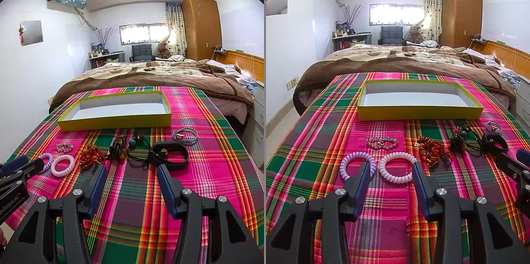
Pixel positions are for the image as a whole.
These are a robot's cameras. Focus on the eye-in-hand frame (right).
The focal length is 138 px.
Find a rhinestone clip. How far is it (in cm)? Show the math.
Location: (381, 141)
Edge pixels: (366, 142), (397, 143)
Apparent span = √((397 - 366)² + (143 - 142)²) = 31 px
Real span ≈ 5.0 cm
Distance from the camera = focal length · real span / apparent span = 138 · 5.0 / 31 = 22.3 cm
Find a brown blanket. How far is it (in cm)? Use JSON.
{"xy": [405, 65], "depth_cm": 84.1}
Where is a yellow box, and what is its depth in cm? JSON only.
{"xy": [419, 112], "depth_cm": 26.4}
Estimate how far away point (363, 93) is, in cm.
32.1
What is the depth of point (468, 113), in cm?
27.2
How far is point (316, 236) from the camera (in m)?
0.102
